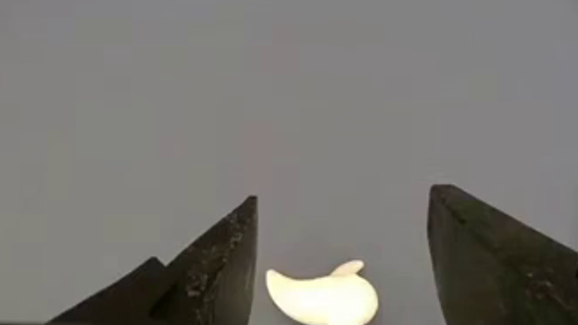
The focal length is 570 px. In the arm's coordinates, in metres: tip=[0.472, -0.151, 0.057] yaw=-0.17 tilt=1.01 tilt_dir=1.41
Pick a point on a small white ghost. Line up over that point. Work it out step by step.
Small white ghost: pixel (329, 303)
Going straight down, the gripper lands at: (321, 303)
Offset right in the picture ≈ 0.002 m
Offset up in the picture ≈ 0.000 m
Picture right, in the arm's axes = (cos(yaw), sin(yaw)) = (cos(-0.17), sin(-0.17)) = (0.986, -0.169)
Picture up, in the arm's axes = (-sin(yaw), cos(yaw)) = (0.169, 0.986)
Move = offset right × picture right + offset up × picture up = 0.002 × (0.986, -0.169) + 0.000 × (0.169, 0.986) = (0.002, 0.000) m
Goal = tip + move = (0.472, -0.151) + (0.002, 0.000) = (0.474, -0.151) m
Length of the move = √(0.002² + 0.000²) = 0.002 m
Lined up already (within 0.02 m)? 0.002 < 0.02, so yes
